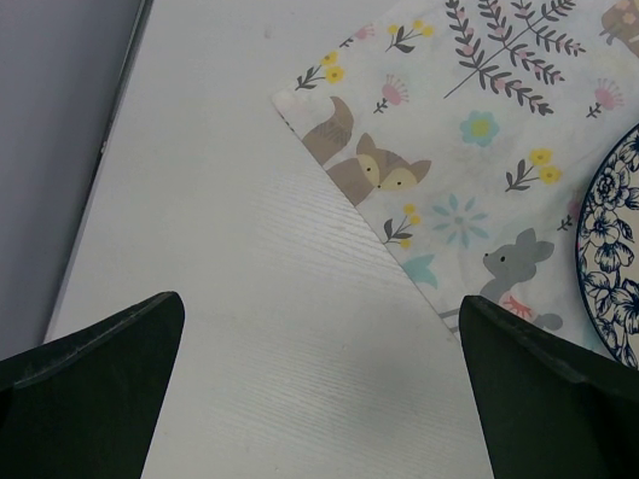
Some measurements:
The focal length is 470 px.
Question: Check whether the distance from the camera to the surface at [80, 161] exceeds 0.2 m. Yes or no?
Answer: Yes

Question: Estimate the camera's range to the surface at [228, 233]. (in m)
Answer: 0.357 m

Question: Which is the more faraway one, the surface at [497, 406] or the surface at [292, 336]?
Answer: The surface at [292, 336]

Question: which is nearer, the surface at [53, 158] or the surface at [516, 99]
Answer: The surface at [516, 99]

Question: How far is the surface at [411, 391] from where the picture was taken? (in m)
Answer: 0.326 m

